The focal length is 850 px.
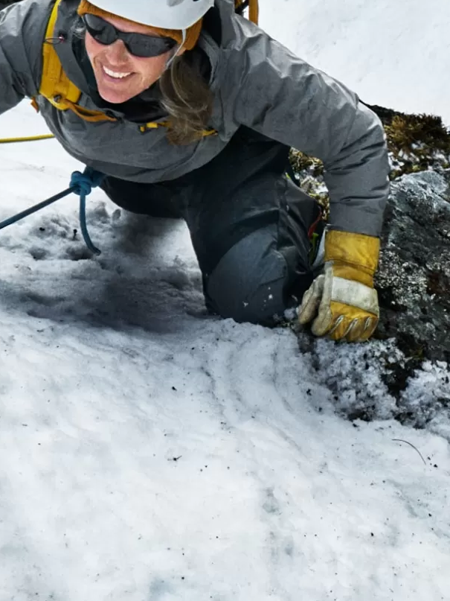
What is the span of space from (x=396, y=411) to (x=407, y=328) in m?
0.43

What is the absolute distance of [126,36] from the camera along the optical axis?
2.79 meters

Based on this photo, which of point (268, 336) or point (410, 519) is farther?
point (268, 336)

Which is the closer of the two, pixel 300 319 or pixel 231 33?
pixel 231 33

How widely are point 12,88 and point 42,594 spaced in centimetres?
193

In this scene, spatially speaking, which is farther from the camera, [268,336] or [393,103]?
[393,103]

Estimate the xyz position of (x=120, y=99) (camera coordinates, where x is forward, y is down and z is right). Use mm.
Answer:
(2978, -719, -374)

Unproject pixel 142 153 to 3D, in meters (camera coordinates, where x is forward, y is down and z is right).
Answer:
(3.43, -0.60, -0.34)

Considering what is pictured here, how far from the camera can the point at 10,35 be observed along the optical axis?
123 inches

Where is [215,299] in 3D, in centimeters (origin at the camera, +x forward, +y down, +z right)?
(378, -1, -5)

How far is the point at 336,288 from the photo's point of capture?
3518 mm

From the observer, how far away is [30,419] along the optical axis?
2602 mm

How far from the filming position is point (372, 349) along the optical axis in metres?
3.55

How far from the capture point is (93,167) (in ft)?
12.3

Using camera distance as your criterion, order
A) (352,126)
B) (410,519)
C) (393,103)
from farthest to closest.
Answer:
1. (393,103)
2. (352,126)
3. (410,519)

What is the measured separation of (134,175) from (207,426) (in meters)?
1.25

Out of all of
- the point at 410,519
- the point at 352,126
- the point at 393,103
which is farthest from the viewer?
the point at 393,103

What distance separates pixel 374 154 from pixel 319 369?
882 mm

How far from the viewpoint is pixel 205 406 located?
3.11m

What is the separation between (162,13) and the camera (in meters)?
2.75

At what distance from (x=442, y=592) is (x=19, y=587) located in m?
1.10

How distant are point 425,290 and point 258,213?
80 centimetres

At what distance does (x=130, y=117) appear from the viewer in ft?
10.2
